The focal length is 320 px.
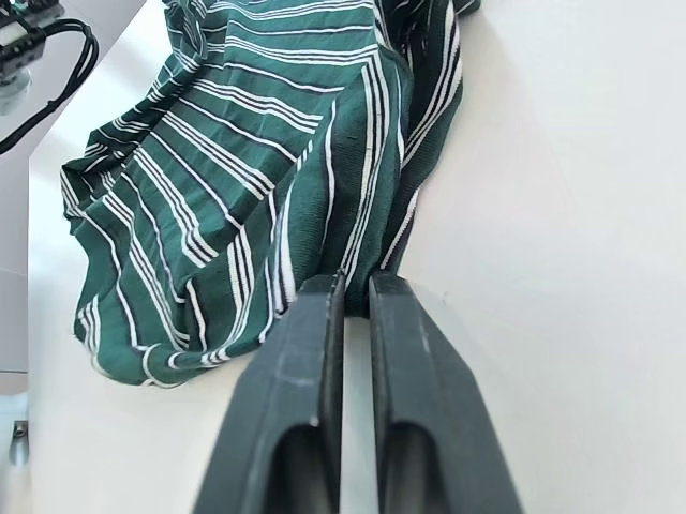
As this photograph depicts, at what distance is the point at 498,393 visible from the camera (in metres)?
0.080

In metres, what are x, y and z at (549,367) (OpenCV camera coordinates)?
(0.049, 0.023, 0.078)

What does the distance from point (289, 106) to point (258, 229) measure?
7.7cm

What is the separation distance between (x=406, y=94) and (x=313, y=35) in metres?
0.107

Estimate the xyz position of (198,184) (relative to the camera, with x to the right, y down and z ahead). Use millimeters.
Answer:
(-92, -55, 203)

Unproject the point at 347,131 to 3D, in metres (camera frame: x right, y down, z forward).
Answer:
(0.001, -0.048, 0.111)

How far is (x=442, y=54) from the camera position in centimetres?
11.7

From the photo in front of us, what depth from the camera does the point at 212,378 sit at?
0.134 meters

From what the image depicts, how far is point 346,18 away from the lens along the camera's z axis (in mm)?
170

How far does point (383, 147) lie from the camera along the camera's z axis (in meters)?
0.112

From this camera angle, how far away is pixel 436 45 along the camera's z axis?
12.0 cm

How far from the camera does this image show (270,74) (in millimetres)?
203

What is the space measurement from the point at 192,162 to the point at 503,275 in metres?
0.212

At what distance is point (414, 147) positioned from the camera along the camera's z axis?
0.380 feet

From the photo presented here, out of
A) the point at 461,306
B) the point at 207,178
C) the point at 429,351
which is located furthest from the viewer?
the point at 207,178

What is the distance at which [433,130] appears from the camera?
0.373 ft

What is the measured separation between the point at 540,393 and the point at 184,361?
12.8 cm

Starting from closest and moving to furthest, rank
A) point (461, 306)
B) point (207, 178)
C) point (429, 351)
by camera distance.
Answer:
point (429, 351), point (461, 306), point (207, 178)

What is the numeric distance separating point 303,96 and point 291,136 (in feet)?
0.079

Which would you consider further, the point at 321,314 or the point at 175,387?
the point at 175,387

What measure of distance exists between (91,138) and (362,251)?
332 millimetres

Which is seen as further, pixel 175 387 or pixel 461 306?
pixel 175 387

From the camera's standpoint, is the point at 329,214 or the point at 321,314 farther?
the point at 329,214
